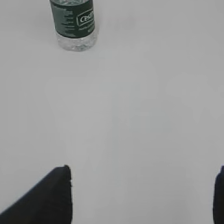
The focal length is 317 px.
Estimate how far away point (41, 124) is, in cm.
40.0
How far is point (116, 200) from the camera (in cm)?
34.6
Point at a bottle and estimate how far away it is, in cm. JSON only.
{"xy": [70, 12], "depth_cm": 42.3}
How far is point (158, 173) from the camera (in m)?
0.37
